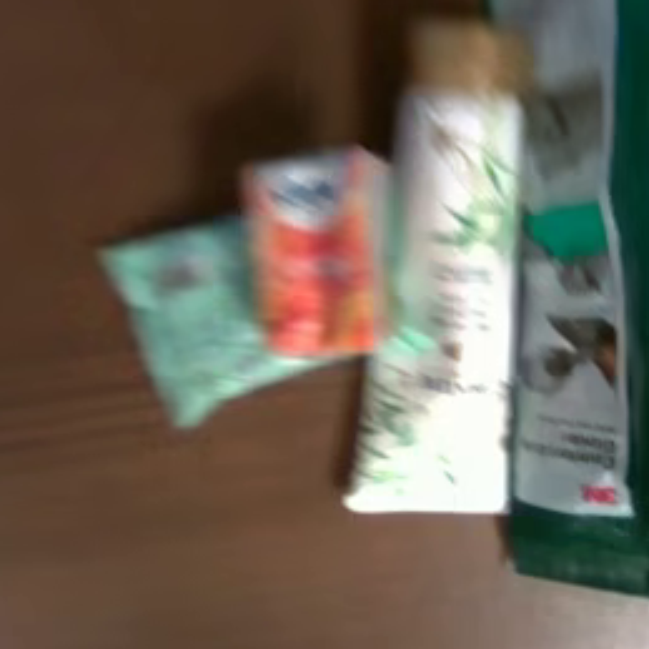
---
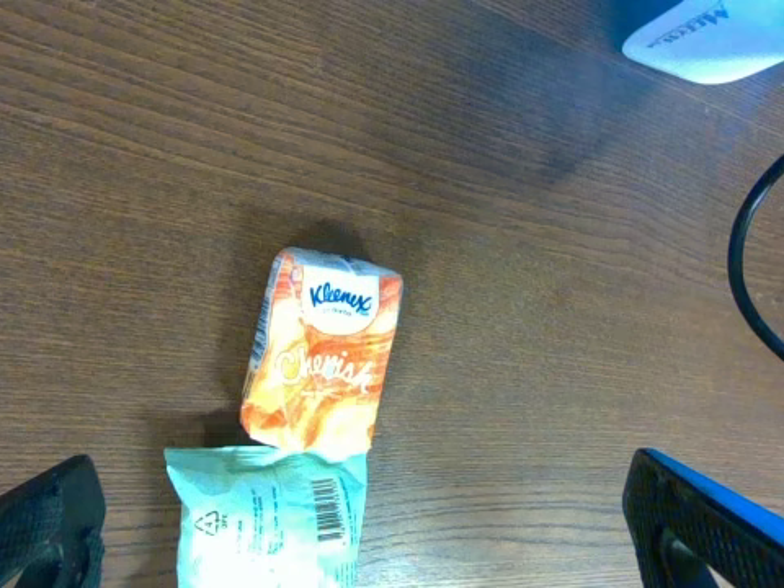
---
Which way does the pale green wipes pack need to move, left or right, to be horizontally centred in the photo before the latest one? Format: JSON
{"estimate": "right"}
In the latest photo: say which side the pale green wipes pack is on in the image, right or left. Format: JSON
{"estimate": "left"}
